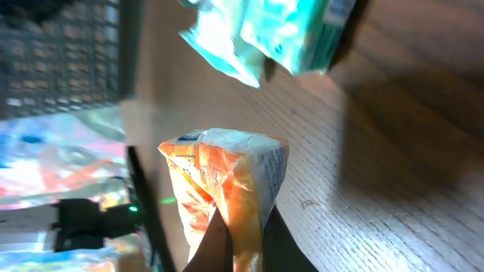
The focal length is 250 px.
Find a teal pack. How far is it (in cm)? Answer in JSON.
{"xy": [291, 27], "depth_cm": 11.3}
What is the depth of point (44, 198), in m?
1.029
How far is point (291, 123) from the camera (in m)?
0.160
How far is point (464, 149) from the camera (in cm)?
8.8
